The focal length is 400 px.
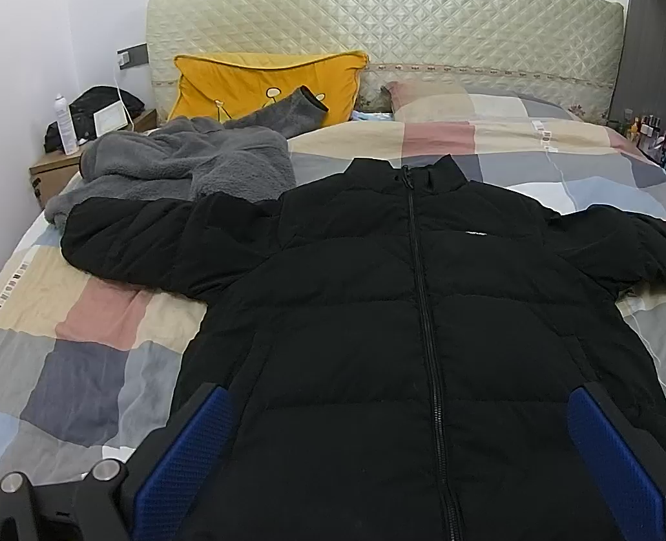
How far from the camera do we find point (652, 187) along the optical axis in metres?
0.735

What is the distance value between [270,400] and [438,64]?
120.4cm

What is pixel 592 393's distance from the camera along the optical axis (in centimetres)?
8.9

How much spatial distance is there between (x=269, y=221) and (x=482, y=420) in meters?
0.452

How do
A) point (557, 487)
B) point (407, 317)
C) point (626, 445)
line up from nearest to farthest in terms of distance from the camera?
point (626, 445), point (557, 487), point (407, 317)

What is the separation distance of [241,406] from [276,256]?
25.9 centimetres

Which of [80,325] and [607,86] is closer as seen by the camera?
[80,325]

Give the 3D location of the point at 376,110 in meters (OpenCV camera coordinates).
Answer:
(0.137, -0.546, 1.282)

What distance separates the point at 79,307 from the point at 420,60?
1.188m

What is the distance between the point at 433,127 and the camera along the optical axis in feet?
3.033

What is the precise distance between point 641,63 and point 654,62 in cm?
7.4

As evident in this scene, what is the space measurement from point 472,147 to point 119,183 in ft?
2.690

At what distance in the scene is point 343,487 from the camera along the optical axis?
27.7 cm

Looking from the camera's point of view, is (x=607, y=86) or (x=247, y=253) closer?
(x=247, y=253)

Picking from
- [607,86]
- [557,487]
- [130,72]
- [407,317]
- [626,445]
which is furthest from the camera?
[130,72]

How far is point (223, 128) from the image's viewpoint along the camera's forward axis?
38.92 inches

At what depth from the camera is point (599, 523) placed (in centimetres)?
21.0

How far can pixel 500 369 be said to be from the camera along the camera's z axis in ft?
1.165

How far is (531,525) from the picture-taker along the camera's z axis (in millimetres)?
218

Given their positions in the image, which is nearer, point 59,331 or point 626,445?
point 626,445

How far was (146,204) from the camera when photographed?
671mm

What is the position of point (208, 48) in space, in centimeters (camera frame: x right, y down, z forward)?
(-45.6, -74.9, 116.7)

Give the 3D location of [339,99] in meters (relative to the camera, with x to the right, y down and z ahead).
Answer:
(0.006, -0.493, 1.083)
